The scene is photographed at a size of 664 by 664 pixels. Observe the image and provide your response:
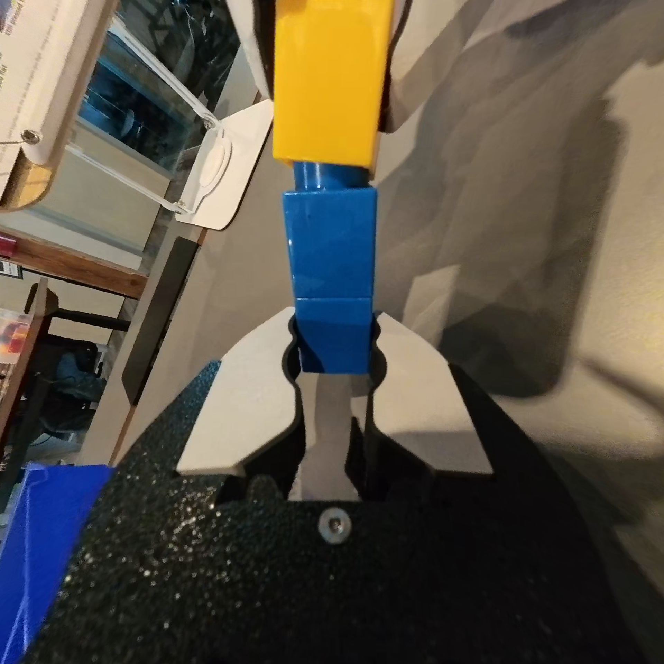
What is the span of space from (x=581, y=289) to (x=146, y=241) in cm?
399.4

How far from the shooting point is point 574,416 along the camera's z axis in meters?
0.104

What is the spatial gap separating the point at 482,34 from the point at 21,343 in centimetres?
185.4

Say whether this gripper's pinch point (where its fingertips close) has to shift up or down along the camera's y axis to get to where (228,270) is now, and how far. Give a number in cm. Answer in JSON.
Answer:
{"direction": "up", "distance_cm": 6.0}

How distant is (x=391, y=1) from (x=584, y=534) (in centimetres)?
12.8

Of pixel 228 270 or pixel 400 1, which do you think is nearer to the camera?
pixel 400 1

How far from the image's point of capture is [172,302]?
39.4cm

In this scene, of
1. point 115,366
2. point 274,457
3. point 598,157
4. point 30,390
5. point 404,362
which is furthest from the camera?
point 30,390

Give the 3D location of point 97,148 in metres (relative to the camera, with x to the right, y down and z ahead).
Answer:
(-2.303, -1.795, 2.730)

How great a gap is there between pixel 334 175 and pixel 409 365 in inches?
2.64

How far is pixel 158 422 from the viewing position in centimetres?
7.2

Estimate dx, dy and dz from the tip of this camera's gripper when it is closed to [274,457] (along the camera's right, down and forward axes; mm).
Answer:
(-15, 40, -76)

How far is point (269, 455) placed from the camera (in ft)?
0.219

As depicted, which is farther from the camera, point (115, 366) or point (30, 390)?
point (30, 390)

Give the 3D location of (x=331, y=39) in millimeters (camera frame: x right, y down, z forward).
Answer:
(0, -78, 74)

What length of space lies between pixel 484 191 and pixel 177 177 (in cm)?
376.8

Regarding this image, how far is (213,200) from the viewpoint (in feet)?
1.226

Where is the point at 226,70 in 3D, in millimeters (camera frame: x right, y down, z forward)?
(-942, -2322, 2476)

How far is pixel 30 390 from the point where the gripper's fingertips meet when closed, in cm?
186.4

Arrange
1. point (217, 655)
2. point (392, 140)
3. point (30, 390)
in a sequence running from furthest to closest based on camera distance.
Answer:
point (30, 390) > point (392, 140) > point (217, 655)

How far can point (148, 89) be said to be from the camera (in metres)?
2.826

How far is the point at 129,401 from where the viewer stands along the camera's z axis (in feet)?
1.354

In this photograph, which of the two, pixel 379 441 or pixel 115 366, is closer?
pixel 379 441

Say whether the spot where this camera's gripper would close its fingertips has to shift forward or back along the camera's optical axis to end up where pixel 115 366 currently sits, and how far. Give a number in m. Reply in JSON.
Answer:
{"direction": "forward", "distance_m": 0.358}

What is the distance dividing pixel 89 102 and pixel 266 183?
13.467 ft

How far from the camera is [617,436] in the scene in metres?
0.096

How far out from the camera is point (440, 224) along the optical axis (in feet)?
0.515
